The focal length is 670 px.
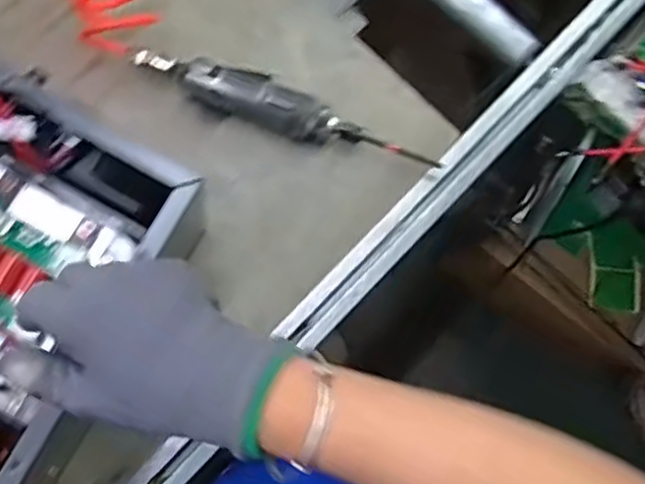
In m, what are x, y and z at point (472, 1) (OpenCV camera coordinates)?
(0.163, -0.263, 0.728)

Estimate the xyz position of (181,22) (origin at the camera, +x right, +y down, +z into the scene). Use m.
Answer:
(-0.144, -0.224, 0.666)

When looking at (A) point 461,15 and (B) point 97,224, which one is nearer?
(B) point 97,224

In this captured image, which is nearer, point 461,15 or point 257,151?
point 257,151

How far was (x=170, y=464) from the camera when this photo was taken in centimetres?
60.8

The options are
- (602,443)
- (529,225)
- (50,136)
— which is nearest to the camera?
(50,136)

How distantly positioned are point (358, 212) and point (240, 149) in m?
0.131

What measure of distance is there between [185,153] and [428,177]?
0.242m

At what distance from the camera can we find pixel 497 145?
2.301 ft

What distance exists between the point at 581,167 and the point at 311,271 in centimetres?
60.3

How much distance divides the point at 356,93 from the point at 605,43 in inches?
11.19

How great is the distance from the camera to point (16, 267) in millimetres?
433

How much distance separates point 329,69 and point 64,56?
0.887 feet

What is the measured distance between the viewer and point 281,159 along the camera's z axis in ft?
2.149

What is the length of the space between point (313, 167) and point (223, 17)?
181 millimetres

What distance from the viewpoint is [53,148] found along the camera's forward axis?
44.8 centimetres

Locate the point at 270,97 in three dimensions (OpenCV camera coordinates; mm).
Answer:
(-49, -137, 628)

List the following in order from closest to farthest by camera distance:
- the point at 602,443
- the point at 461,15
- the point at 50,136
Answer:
the point at 50,136 < the point at 461,15 < the point at 602,443

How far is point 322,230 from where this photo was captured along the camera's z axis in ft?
2.138

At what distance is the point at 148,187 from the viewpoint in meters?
0.481

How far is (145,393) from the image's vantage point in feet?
1.087

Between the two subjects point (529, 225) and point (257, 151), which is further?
point (529, 225)

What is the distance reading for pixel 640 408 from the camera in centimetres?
136.1
